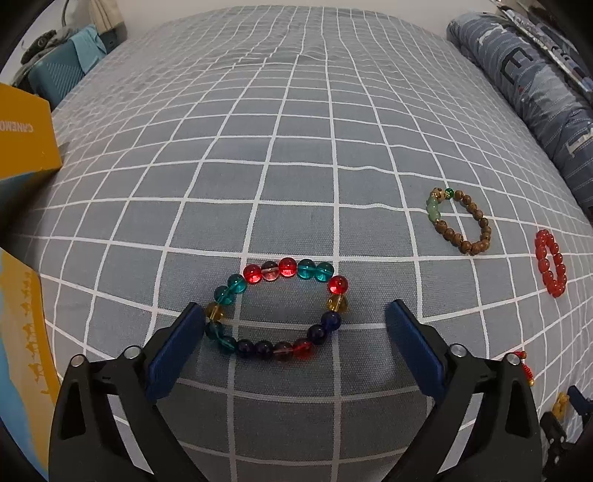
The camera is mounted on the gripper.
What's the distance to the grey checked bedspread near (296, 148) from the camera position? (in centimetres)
Around 16.6 centimetres
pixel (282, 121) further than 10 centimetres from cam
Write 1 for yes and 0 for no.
1
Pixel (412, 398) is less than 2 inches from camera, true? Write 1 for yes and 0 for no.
0
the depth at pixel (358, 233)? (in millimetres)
Around 130 millimetres
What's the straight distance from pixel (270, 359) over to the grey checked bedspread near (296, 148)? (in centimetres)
Around 14.6 centimetres
